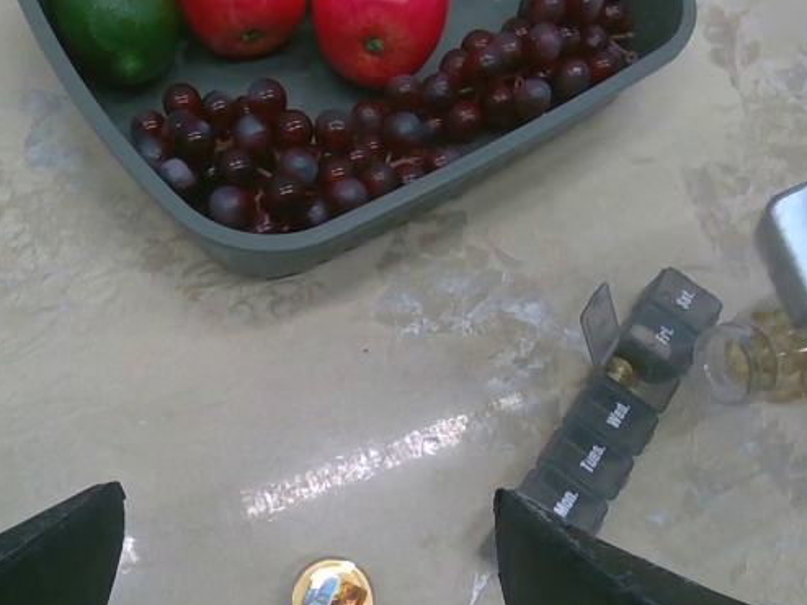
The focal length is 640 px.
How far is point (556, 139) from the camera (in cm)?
40.6
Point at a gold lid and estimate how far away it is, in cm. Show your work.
Pixel: (334, 602)
Opposite edges: (293, 600), (373, 600)
Size in the image = 373 - 293 = 80 px
True size: about 3.6 cm
Distance from the camera = focal length * true size / size in the image = 640 * 3.6 / 80 = 28.8 cm
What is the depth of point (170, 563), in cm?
29.6
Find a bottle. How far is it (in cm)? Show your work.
Pixel: (753, 358)
Opposite edges: (774, 298), (774, 403)
Size in the image = 403 - 298 = 105 px
True size: about 4.5 cm
Distance from the camera = focal length * true size / size in the image = 640 * 4.5 / 105 = 27.4 cm
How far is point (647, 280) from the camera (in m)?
0.381
